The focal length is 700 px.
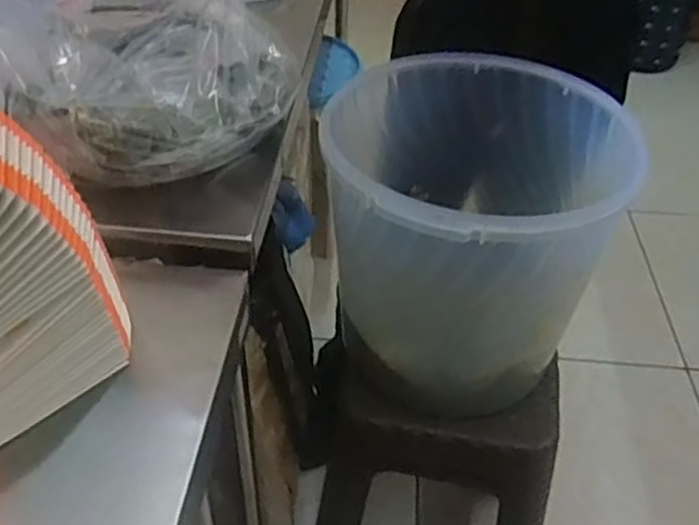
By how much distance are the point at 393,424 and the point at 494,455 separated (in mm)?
125

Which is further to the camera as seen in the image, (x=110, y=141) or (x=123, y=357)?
(x=110, y=141)

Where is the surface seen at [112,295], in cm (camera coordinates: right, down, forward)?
(-16.8, 2.3, 49.3)

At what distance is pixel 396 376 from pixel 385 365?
26 millimetres

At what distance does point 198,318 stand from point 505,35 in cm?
53.7

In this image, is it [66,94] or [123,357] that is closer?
[123,357]

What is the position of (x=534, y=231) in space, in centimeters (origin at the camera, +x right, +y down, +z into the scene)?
(16.4, -2.7, 62.0)

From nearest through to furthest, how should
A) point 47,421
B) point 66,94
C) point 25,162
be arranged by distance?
1. point 25,162
2. point 47,421
3. point 66,94

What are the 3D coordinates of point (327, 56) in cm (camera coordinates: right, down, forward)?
(-4.8, -44.2, 150.0)

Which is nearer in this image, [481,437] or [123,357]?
[123,357]

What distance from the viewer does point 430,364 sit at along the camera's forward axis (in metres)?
0.847

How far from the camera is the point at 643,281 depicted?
6.476 ft

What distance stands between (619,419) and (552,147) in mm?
822

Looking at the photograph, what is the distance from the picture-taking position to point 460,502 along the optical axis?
49.31 inches

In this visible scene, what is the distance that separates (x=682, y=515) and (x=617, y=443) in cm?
18.7

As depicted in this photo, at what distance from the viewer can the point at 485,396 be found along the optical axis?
855 millimetres

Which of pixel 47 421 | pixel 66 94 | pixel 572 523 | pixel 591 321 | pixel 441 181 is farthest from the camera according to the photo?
pixel 591 321

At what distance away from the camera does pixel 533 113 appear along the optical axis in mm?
887

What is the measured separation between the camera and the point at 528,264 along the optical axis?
72.4 centimetres

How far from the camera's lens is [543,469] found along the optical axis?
86.0 centimetres

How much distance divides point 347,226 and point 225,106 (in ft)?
0.666

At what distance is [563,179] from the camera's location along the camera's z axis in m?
0.891

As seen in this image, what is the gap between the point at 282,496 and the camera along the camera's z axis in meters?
1.008
